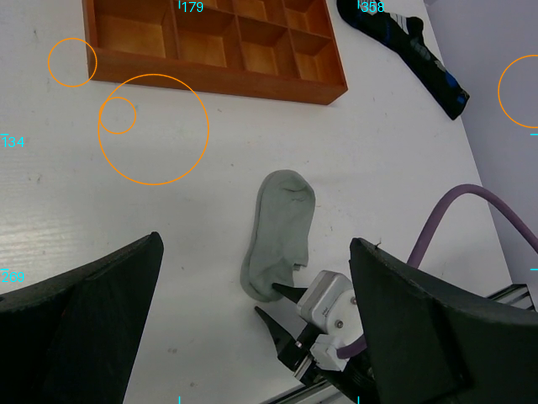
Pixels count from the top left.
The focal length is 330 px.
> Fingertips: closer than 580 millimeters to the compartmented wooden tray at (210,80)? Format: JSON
{"answer": true}
